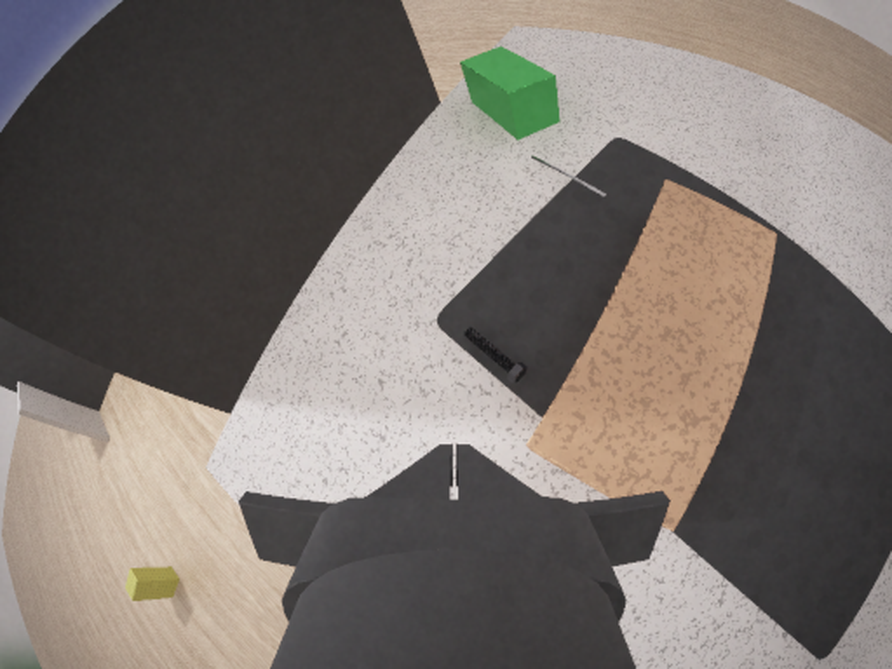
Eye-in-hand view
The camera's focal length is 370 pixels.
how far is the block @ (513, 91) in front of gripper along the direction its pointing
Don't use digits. eight inches
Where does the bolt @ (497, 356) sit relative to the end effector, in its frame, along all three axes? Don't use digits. one inch right, zero inches up, four inches forward
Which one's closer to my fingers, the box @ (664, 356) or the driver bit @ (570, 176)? the box
